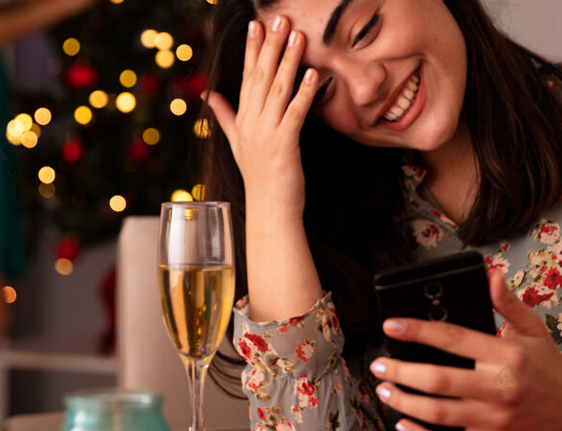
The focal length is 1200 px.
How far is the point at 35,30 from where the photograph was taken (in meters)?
3.09

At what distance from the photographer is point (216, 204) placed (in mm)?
925

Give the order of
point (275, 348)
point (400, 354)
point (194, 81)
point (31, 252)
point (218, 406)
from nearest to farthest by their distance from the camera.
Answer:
point (400, 354)
point (275, 348)
point (218, 406)
point (194, 81)
point (31, 252)

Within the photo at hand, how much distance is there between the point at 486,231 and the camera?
140 cm

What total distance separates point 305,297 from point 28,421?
1.08 meters

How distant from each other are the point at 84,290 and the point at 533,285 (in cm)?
260

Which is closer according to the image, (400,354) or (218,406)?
(400,354)

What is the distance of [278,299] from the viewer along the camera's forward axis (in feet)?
4.04

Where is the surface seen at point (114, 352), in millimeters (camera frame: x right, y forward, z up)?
(-468, 3379, -384)

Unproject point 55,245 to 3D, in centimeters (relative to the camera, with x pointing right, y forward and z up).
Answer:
(-71, 374, -9)

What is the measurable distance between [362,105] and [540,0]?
254cm

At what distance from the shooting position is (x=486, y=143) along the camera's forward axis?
4.56 ft

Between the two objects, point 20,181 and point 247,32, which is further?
point 20,181

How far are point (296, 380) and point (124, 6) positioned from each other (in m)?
2.08

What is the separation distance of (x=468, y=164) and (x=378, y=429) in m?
0.36

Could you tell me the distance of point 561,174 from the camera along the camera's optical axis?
4.50 ft

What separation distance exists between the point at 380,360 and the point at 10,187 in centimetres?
248

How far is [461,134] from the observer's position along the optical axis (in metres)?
1.48

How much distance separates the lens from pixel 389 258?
4.79 feet

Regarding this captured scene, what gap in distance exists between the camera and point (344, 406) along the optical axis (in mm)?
1244

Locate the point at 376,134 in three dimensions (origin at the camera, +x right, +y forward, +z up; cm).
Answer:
(11, 133, 9)

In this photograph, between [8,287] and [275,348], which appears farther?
[8,287]

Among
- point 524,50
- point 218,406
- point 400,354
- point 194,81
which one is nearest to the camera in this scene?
point 400,354
